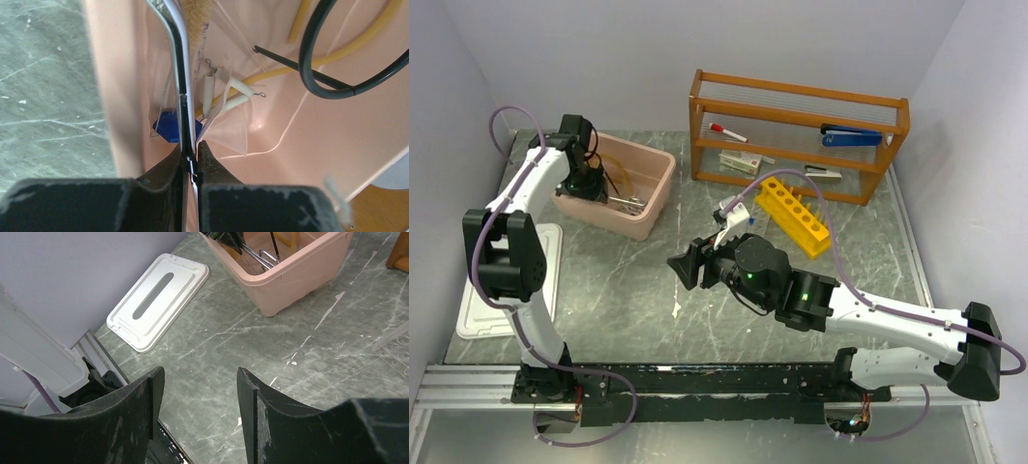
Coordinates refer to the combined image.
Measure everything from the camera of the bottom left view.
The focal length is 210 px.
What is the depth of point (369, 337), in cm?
35.4
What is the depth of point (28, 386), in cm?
61.4
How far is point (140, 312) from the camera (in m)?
0.574
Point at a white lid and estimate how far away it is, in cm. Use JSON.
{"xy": [156, 300], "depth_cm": 57.0}
